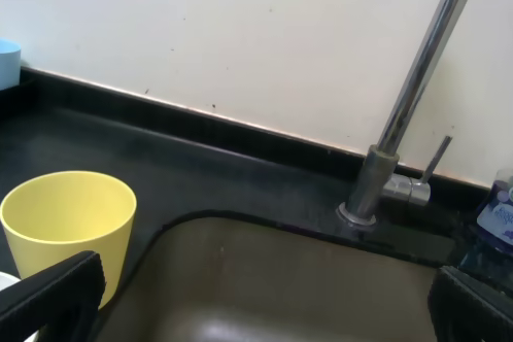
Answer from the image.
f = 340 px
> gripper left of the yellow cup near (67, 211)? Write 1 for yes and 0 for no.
0
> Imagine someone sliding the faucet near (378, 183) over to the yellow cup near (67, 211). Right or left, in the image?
Left.
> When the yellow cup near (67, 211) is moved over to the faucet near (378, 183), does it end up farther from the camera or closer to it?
Farther.
